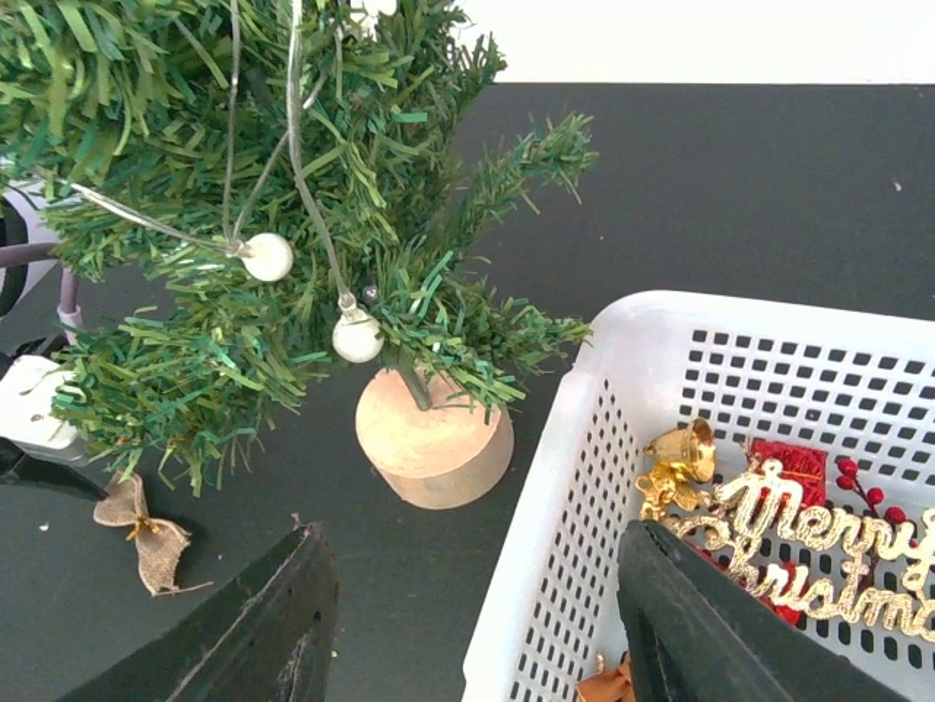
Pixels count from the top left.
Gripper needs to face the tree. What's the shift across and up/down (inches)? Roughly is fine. 3 to the left, 3 up
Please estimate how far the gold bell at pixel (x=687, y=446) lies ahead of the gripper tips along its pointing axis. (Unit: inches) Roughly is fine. 8
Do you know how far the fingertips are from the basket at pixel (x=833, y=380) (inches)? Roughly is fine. 10
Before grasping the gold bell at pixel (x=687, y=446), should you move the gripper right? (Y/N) Y
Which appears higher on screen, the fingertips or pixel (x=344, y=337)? pixel (x=344, y=337)
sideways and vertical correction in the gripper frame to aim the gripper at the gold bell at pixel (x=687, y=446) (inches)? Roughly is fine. 5 to the right, 5 down
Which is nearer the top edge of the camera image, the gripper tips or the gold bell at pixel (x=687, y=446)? the gold bell at pixel (x=687, y=446)
